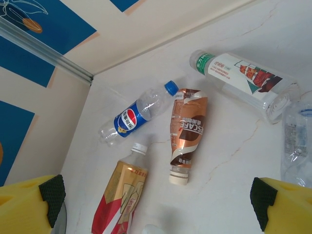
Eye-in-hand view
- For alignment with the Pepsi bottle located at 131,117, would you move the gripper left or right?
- left
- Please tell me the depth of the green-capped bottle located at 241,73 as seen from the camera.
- about 272 millimeters
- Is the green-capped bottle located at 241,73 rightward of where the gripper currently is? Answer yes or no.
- yes
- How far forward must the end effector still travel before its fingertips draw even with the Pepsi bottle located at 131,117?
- about 312 millimeters
